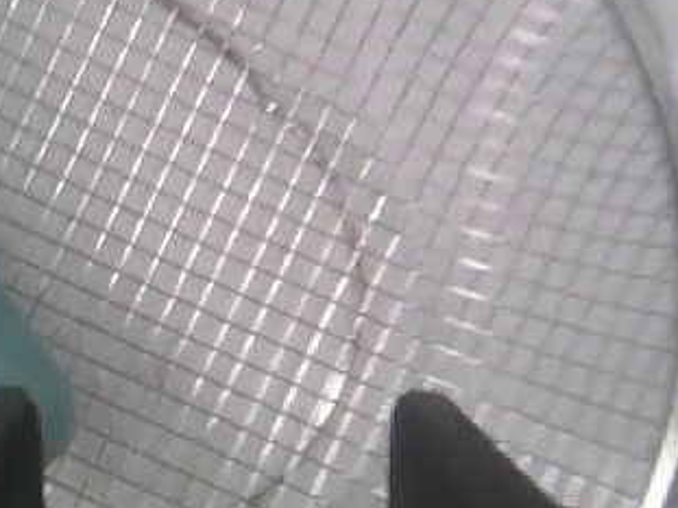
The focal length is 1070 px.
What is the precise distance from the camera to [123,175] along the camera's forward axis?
224 mm

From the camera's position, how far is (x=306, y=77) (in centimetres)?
22.9

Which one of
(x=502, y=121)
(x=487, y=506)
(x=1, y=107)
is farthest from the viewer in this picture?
(x=502, y=121)

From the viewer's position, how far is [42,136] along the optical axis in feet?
0.722

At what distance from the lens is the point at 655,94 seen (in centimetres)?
17.9

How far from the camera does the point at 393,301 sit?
0.232 m

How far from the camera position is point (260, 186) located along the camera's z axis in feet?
0.751

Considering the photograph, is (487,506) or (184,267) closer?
(487,506)

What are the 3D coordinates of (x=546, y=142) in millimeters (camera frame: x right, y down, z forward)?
(44, -24, 238)

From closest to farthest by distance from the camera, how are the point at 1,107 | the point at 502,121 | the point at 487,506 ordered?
the point at 487,506, the point at 1,107, the point at 502,121

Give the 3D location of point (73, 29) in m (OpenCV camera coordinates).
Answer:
(-0.056, -0.048, 0.221)

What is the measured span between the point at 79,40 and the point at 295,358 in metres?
0.082

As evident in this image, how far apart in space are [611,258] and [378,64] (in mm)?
67

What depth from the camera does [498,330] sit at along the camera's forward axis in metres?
0.239

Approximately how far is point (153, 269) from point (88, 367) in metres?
0.024

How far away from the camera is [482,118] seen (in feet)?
0.755

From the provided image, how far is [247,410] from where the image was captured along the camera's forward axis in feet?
0.746

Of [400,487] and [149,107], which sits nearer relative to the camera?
[400,487]

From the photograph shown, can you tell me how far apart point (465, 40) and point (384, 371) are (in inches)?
2.80

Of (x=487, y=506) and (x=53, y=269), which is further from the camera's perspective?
(x=53, y=269)

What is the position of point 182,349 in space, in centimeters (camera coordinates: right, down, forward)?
(-3.3, 2.0, 22.5)

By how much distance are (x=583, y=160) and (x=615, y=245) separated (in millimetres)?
20

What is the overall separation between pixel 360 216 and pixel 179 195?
0.128ft
